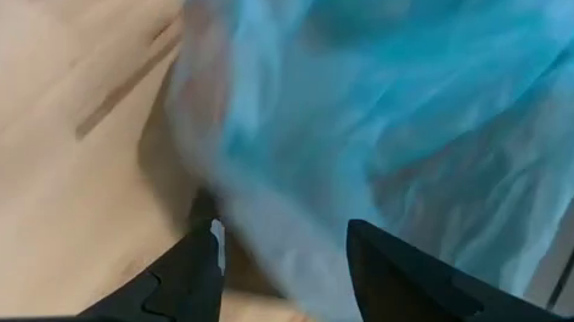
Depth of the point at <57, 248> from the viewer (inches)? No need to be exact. 12 in
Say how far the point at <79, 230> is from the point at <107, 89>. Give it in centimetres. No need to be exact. 12 cm
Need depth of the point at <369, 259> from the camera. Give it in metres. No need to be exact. 0.09 m
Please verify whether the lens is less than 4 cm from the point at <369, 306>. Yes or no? No
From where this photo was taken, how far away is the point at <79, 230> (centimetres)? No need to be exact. 31 cm
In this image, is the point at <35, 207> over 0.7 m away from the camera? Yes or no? No
